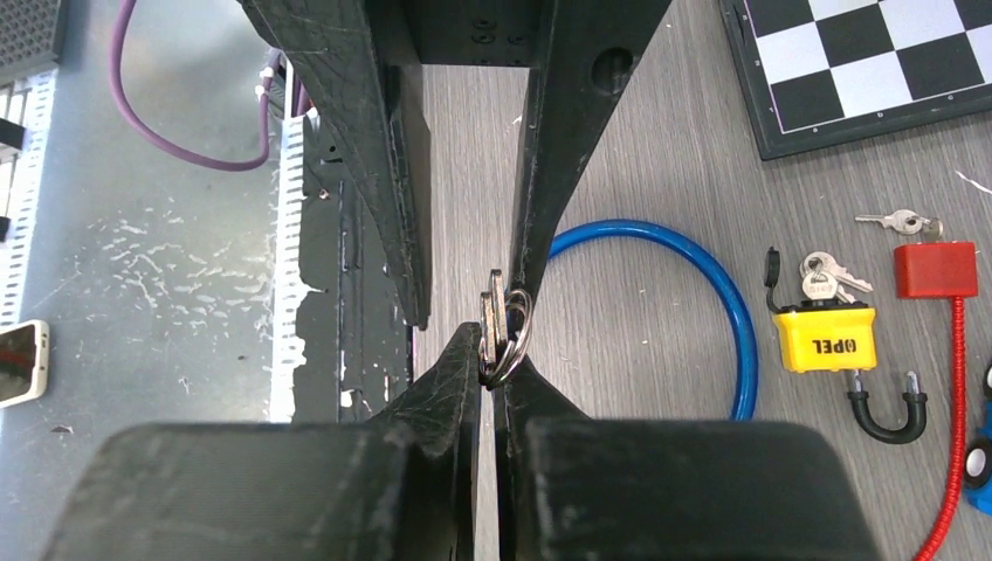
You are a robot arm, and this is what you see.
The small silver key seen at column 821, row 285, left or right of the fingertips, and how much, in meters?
right 0.195 m
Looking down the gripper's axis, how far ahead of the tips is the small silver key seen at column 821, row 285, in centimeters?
10.7 cm
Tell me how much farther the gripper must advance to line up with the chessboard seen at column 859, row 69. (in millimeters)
220 mm
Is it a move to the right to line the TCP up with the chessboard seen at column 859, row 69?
yes
